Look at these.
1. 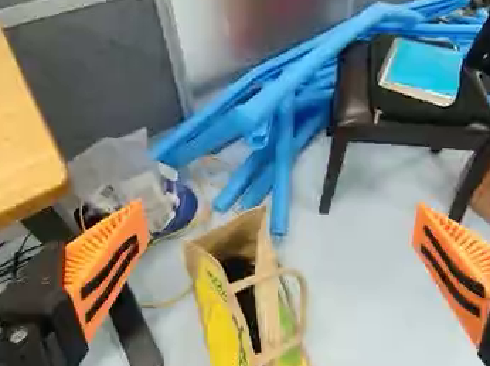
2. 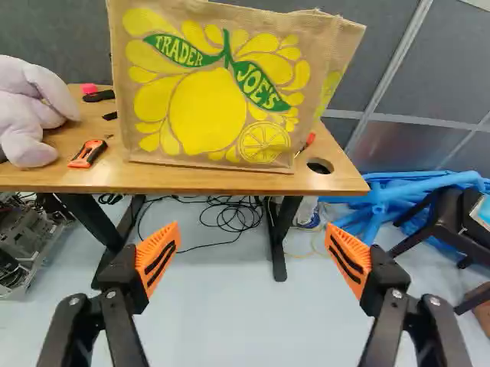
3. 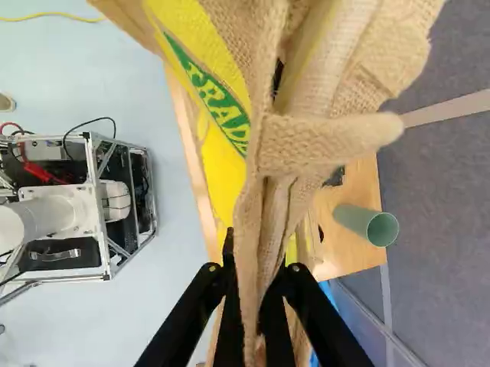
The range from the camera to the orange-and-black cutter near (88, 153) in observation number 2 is 43.3 centimeters.
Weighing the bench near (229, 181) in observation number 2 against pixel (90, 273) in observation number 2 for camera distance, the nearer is the bench near (229, 181) in observation number 2.
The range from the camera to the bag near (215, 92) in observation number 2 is 39.6 centimeters.
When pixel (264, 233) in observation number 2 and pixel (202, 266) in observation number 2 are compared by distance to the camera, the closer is pixel (202, 266) in observation number 2.
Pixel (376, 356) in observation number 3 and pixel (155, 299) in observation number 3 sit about 136.9 centimeters from each other.
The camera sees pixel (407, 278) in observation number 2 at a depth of 11.4 centimeters.
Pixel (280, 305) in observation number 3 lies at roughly 10.0 centimeters from the camera.
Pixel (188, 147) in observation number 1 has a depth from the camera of 121.7 centimeters.
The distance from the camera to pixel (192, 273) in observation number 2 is 96.3 centimeters.
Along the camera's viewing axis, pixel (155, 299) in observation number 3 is 126.6 centimeters out.
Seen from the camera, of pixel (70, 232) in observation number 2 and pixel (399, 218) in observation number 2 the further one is pixel (399, 218) in observation number 2.
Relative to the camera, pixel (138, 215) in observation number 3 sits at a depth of 104.5 centimeters.
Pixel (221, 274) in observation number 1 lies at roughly 74.0 centimeters from the camera.
